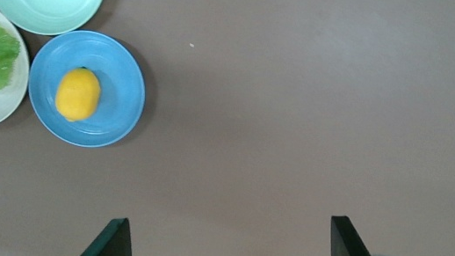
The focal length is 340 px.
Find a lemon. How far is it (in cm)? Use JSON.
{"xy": [78, 92], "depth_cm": 53.3}
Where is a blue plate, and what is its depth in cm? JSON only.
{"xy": [94, 51], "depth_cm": 57.5}
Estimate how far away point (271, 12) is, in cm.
56.2
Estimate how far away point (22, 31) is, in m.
0.583
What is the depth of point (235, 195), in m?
0.618
